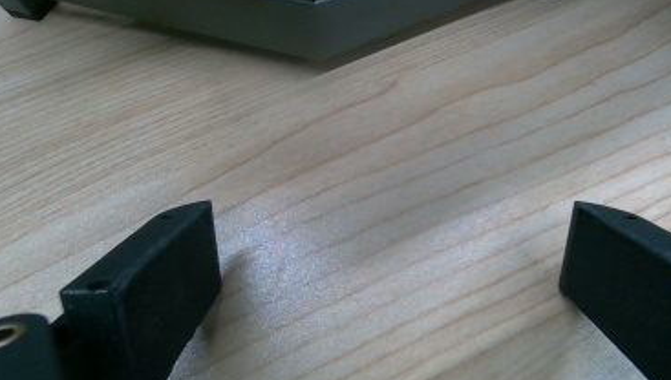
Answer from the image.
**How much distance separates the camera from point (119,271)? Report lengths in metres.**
0.048m

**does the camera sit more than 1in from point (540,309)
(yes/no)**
yes

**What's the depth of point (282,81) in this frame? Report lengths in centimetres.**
10.4cm

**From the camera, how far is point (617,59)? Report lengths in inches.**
4.1in

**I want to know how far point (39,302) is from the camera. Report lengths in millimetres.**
77mm

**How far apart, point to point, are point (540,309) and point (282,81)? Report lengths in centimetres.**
7.9cm

